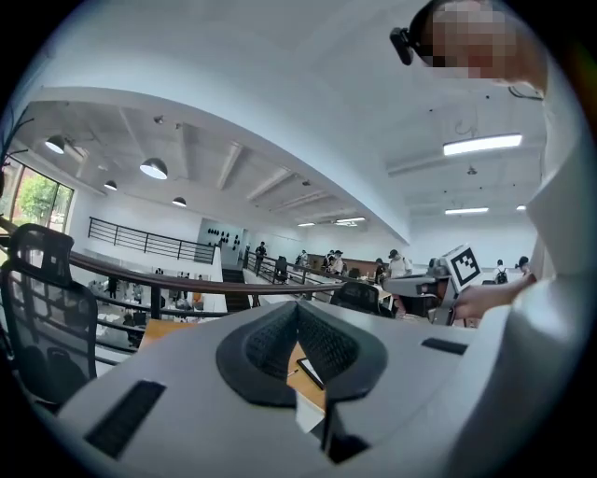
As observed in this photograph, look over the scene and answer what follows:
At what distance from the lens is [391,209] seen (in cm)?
290.6

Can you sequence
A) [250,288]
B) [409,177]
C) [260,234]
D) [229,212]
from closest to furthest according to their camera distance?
[250,288] < [409,177] < [229,212] < [260,234]

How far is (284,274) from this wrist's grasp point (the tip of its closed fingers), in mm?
4489

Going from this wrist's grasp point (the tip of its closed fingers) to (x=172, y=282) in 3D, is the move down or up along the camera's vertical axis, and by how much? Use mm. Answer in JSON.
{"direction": "down", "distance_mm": 244}

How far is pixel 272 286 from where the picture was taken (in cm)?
115.9

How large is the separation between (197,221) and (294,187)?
4337 millimetres

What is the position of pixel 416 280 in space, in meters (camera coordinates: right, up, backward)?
(0.205, -0.078, -0.193)

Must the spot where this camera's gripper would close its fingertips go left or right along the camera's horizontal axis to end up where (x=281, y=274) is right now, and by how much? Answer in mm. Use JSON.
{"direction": "left", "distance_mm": 497}

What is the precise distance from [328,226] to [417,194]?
3933 mm

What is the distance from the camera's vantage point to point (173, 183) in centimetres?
431.4

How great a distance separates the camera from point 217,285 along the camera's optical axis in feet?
2.864

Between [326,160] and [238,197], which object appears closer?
[326,160]

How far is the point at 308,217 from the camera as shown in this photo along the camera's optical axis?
262.94 inches

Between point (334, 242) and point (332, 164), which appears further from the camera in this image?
point (334, 242)

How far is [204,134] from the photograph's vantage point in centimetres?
270.5

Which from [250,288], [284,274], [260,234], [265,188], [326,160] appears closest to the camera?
[250,288]

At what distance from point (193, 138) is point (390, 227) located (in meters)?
5.305

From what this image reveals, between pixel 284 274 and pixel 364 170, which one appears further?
pixel 284 274

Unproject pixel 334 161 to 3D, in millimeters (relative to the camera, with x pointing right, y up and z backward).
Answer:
(464, 910, -1598)

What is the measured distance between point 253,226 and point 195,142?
172.67 inches

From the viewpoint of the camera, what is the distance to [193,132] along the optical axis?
2511mm

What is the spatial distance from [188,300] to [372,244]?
7885mm

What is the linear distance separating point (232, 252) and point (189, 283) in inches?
263.60

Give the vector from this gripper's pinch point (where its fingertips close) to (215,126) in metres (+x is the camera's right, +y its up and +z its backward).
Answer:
(-0.661, 0.921, -0.749)

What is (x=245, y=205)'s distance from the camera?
6.464 metres

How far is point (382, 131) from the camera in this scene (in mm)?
2014

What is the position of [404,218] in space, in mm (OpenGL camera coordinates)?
(3387, 514, -3792)
